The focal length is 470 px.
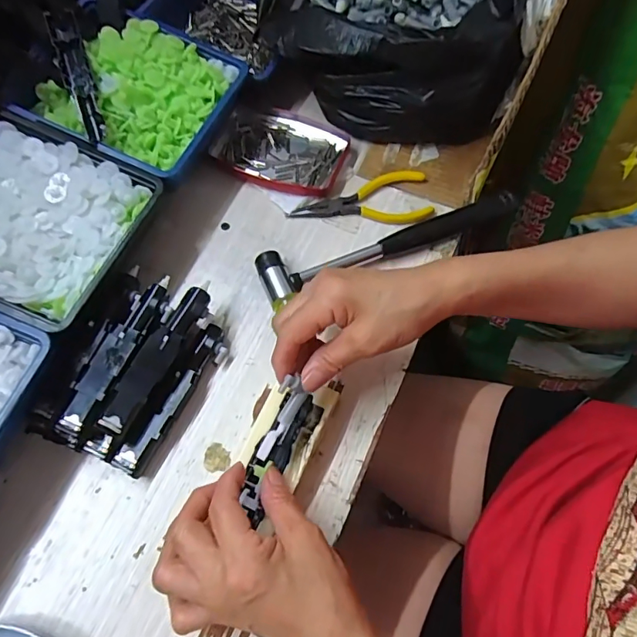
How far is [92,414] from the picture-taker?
0.31 meters

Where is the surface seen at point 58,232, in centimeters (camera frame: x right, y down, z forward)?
(-19.7, -6.5, 35.4)

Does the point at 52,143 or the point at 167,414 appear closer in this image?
the point at 167,414

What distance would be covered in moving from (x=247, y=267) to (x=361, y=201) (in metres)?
0.12

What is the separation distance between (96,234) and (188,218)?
9.0cm

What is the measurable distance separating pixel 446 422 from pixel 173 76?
0.41 m

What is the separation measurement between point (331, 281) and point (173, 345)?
13.2cm

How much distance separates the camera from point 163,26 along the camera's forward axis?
422mm

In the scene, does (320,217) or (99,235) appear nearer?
(99,235)

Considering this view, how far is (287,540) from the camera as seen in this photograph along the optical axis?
0.25m

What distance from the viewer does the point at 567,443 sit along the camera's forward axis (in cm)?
37.8

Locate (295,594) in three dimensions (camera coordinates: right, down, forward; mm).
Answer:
(-11, 138, 235)

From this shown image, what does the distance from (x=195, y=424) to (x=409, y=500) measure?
257 millimetres

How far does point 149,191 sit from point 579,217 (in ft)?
1.72

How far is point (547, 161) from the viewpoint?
566 millimetres

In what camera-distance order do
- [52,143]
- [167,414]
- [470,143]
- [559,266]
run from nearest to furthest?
[559,266], [167,414], [52,143], [470,143]

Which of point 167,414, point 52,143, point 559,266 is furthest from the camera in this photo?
point 52,143

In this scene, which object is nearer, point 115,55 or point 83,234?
point 83,234

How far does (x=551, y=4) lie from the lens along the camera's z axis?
0.39m

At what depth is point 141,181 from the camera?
369mm

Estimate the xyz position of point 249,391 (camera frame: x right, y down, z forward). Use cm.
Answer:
(-5.3, 5.6, 35.7)

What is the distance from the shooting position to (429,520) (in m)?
0.48

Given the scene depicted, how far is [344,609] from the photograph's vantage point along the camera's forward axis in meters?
0.24
